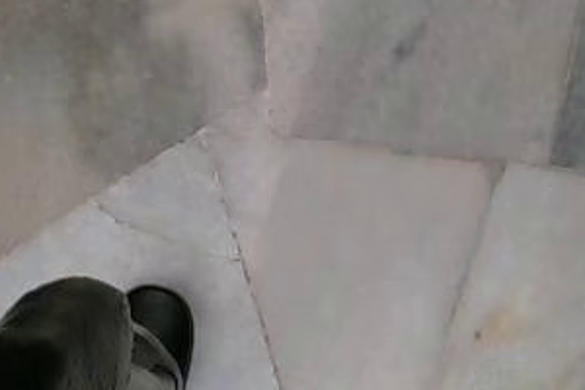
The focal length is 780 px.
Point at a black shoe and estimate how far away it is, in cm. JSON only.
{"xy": [158, 307], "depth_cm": 58.8}
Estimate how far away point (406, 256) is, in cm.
62.0
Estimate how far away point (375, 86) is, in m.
0.62
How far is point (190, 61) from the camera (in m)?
0.61
